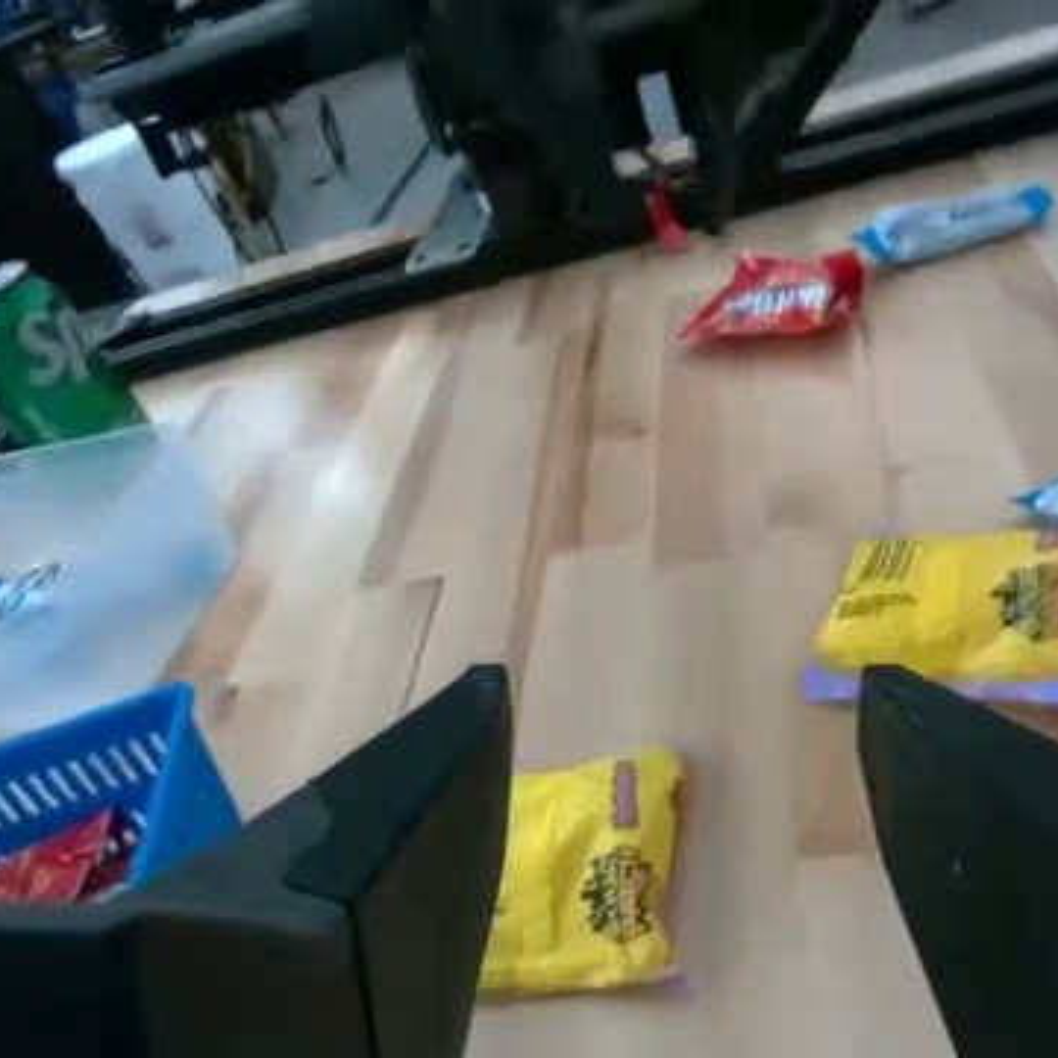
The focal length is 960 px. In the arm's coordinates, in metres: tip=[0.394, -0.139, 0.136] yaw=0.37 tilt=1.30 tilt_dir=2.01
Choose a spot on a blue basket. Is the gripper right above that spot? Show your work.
Blue basket: at (119, 759)
Spot straight below the gripper: below the image
Offset right in the image ≈ -0.195 m
Offset up in the image ≈ 0.121 m
Image right, in the arm's axes = (cos(yaw), sin(yaw)) = (cos(0.37), sin(0.37)) = (0.932, 0.362)
Image up, in the arm's axes = (-sin(yaw), cos(yaw)) = (-0.362, 0.932)
Move = offset right × image right + offset up × image up = -0.195 × (0.932, 0.362) + 0.121 × (-0.362, 0.932) = (-0.226, 0.042) m
Goal = tip + move = (0.394, -0.139) + (-0.226, 0.042) = (0.168, -0.097) m
Length of the move = √((-0.226)² + 0.042²) = 0.230 m
Lined up (within 0.02 m)? 0.230 ≥ 0.02, so no
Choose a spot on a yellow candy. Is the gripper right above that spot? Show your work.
Yellow candy: at (577, 936)
Spot straight below the gripper: below the image
Offset right in the image ≈ -0.052 m
Offset up in the image ≈ 0.056 m
Image right, in the arm's axes = (cos(yaw), sin(yaw)) = (cos(0.37), sin(0.37)) = (0.932, 0.362)
Image up, in the arm's axes = (-sin(yaw), cos(yaw)) = (-0.362, 0.932)
Move = offset right × image right + offset up × image up = -0.052 × (0.932, 0.362) + 0.056 × (-0.362, 0.932) = (-0.069, 0.033) m
Goal = tip + move = (0.394, -0.139) + (-0.069, 0.033) = (0.325, -0.106) m
Length of the move = √((-0.069)² + 0.033²) = 0.076 m
Lined up (within 0.02 m)? 0.076 ≥ 0.02, so no
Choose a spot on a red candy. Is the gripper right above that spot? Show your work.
Red candy: at (786, 295)
Spot straight below the gripper: below the image
Offset right in the image ≈ 0.049 m
Offset up in the image ≈ 0.352 m
Image right, in the arm's axes = (cos(yaw), sin(yaw)) = (cos(0.37), sin(0.37)) = (0.932, 0.362)
Image up, in the arm's axes = (-sin(yaw), cos(yaw)) = (-0.362, 0.932)
Move = offset right × image right + offset up × image up = 0.049 × (0.932, 0.362) + 0.352 × (-0.362, 0.932) = (-0.082, 0.346) m
Goal = tip + move = (0.394, -0.139) + (-0.082, 0.346) = (0.312, 0.207) m
Length of the move = √((-0.082)² + 0.346²) = 0.356 m
Lined up (within 0.02 m)? 0.356 ≥ 0.02, so no
